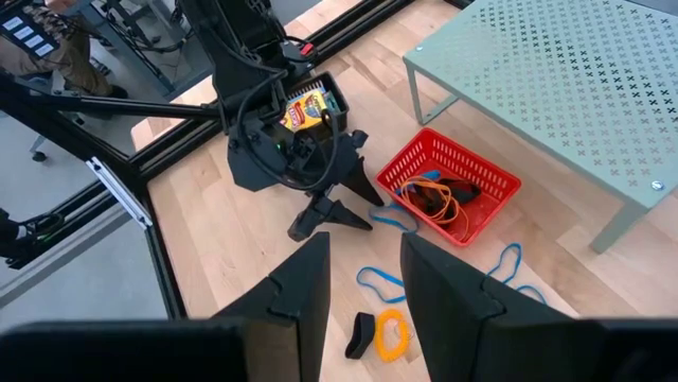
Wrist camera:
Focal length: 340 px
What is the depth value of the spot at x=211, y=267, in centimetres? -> Roughly 54.6 centimetres.
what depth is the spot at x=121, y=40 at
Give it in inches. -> The depth is 63.1 inches.
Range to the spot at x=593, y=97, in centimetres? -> The depth is 35.1 centimetres.
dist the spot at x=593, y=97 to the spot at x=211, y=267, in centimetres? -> Around 55.0 centimetres.
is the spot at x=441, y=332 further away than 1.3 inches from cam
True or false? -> True
